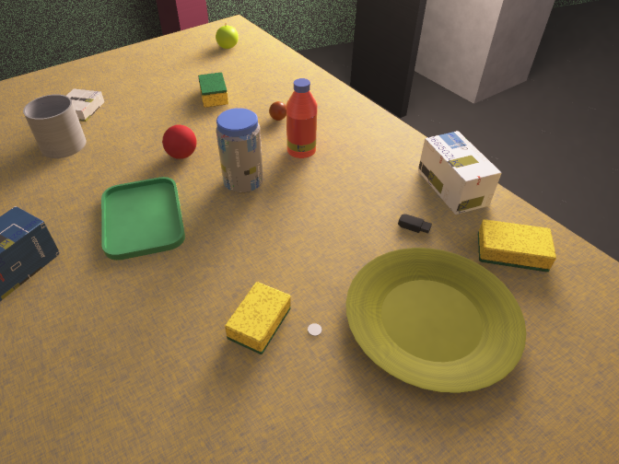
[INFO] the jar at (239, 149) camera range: 82.3 cm
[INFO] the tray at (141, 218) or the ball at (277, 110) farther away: the ball
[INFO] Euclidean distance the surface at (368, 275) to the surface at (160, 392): 33.4 cm
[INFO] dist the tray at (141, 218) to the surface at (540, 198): 200.2 cm
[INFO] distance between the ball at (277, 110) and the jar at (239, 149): 24.9 cm
